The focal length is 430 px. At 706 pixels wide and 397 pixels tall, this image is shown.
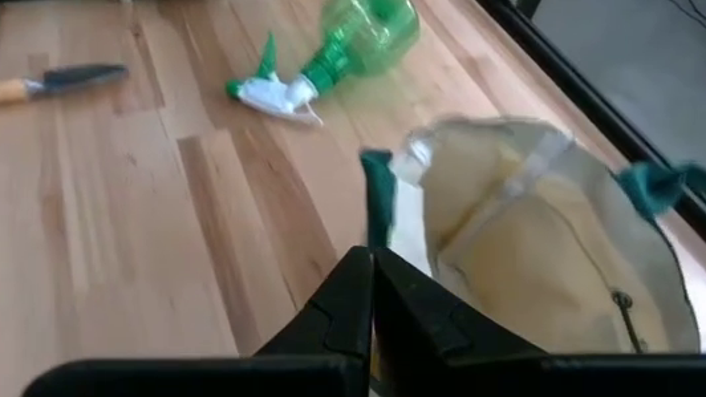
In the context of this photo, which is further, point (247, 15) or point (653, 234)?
point (247, 15)

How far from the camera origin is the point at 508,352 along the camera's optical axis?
0.059 metres

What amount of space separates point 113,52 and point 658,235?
450 millimetres

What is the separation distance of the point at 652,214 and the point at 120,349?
0.301 meters

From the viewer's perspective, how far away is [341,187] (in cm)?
36.2

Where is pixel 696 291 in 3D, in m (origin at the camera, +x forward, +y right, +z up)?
(0.366, 0.284, -0.077)

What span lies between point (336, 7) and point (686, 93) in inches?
92.93

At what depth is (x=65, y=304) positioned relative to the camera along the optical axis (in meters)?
0.272

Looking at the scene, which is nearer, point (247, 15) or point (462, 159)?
point (462, 159)

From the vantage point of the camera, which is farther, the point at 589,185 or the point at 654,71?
the point at 654,71

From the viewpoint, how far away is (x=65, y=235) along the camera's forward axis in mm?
296

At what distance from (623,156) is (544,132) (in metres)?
0.285

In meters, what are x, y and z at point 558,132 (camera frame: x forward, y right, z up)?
(0.219, 0.103, 0.033)

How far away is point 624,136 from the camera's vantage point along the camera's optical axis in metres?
0.442

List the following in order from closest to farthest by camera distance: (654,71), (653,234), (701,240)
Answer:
(653,234), (701,240), (654,71)

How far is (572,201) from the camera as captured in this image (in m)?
0.224

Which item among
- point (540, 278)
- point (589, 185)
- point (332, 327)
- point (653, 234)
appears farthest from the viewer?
point (540, 278)

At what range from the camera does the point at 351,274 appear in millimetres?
86

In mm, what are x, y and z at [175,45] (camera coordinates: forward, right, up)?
(421, -179, 154)

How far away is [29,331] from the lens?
0.259m

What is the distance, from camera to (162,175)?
1.105 feet

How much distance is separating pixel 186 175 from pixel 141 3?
23.9cm

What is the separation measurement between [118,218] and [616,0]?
2982mm
